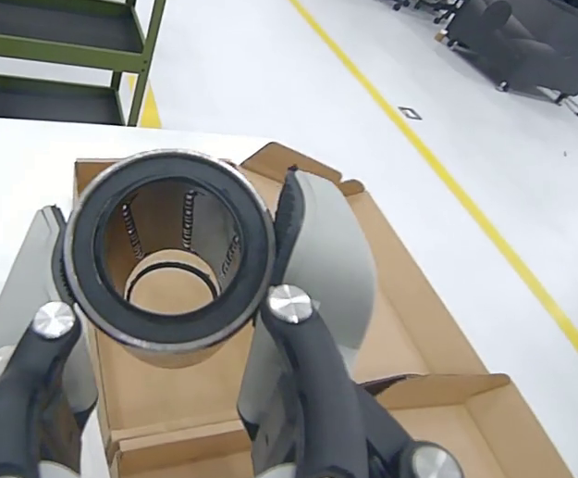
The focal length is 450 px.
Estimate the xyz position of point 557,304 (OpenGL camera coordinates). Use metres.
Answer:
(0.943, -0.230, -1.784)

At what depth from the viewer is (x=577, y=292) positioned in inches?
73.96

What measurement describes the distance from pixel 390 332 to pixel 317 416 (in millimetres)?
515

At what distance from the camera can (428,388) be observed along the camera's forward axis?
463 mm

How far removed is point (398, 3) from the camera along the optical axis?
3683 mm

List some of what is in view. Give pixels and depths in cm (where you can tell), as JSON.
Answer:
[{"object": "sleeve", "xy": [240, 257]}, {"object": "green cart", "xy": [19, 5], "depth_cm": 107.3}]

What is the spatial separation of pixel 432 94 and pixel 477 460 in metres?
2.48

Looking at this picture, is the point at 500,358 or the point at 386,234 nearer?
the point at 386,234

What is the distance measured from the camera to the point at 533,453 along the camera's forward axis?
1.702 ft

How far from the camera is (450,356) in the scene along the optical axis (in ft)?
1.92

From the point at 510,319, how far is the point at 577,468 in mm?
455

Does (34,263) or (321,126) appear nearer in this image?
(34,263)

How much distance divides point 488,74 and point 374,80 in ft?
3.94

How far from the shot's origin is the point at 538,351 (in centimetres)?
157.4

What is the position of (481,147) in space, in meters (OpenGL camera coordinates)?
(0.948, 0.462, -2.408)

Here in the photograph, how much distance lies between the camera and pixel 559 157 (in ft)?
8.78

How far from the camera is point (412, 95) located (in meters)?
2.55

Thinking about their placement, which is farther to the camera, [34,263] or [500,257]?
[500,257]
